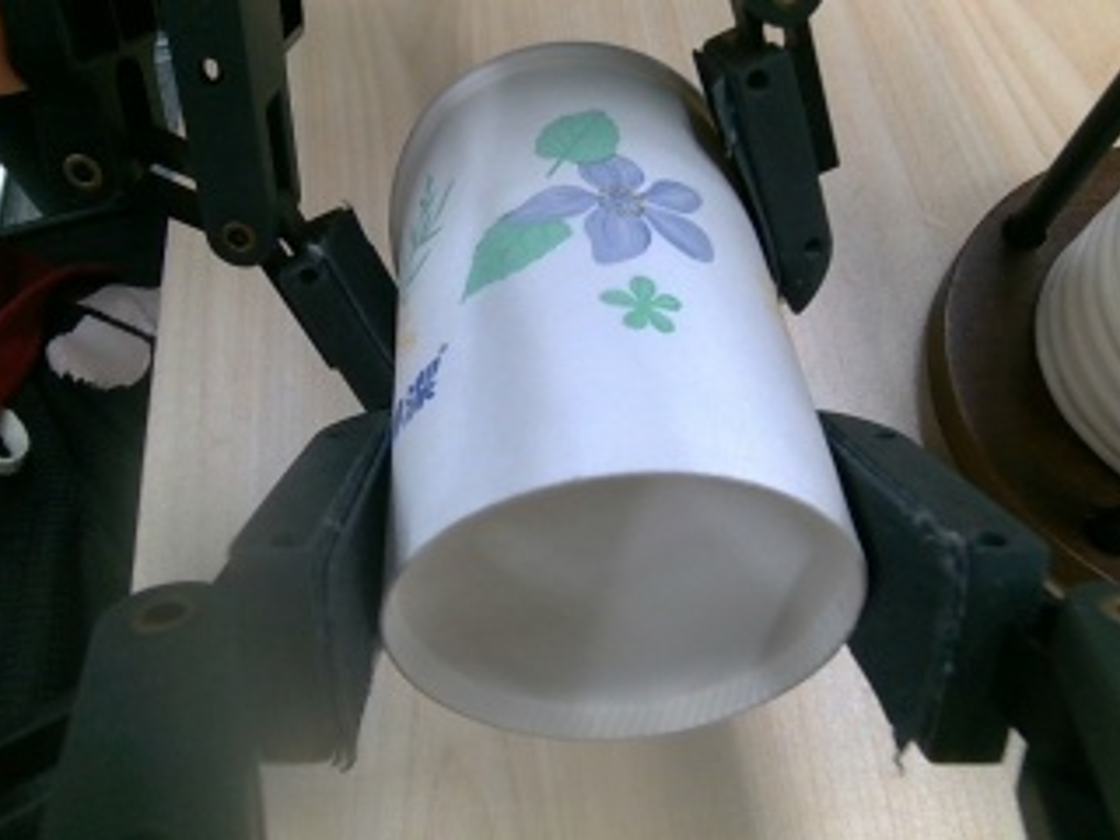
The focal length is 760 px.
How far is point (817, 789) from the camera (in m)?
0.137
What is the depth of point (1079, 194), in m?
0.161
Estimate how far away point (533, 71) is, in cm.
10.0
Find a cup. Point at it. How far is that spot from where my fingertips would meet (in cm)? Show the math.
Where the fingertips would meet: pixel (598, 463), depth ≈ 11.2 cm
Cup: pixel (624, 593), depth ≈ 7.1 cm
Ahead = object depth - fingertip depth = 7.1 - 11.2 = -4.1 cm
Right of the fingertips ≈ -0.1 cm
Down from the fingertips ≈ 1.0 cm
Straight-line distance = √(ahead² + right² + down²) = √((-4.1)² + (-0.1)² + 1.0²) = 4.2 cm
